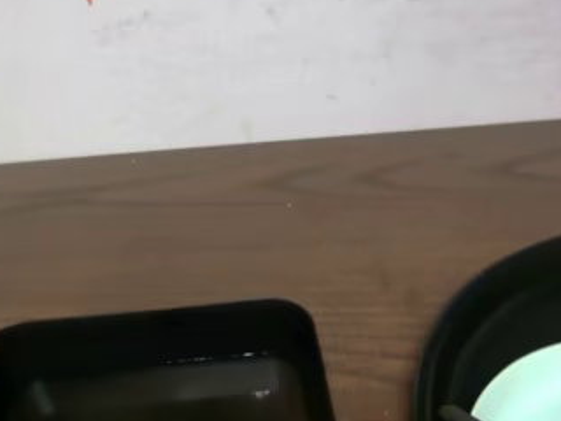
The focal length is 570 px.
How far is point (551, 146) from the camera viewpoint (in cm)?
55.5

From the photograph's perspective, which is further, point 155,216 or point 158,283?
point 155,216

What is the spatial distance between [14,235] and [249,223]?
0.212 metres

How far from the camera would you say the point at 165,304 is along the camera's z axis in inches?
15.31

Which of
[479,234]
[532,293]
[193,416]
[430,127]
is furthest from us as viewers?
[430,127]

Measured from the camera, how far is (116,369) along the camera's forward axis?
0.326m

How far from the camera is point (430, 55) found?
57.3 centimetres

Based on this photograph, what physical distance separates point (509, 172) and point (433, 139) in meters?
0.093

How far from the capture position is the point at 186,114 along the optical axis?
59.8 centimetres

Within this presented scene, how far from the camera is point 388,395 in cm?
31.2

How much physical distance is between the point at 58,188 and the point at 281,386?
0.354 meters

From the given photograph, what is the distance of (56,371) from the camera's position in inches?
12.61

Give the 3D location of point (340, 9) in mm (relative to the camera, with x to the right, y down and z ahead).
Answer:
(54, -186, 547)

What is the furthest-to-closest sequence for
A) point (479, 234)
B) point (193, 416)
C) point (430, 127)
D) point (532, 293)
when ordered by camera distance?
point (430, 127)
point (479, 234)
point (532, 293)
point (193, 416)

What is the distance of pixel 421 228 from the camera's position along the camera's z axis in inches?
17.76

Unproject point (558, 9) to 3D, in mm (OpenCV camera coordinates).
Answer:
(248, -181, 557)

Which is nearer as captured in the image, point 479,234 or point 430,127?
point 479,234

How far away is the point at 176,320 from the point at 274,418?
76mm

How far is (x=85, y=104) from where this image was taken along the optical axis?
1.930 ft

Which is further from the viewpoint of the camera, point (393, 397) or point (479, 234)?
point (479, 234)

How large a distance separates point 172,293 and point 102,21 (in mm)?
299

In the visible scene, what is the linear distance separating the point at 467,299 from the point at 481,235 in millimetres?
97

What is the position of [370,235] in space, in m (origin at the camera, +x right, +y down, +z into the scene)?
(0.067, 0.020, 0.448)
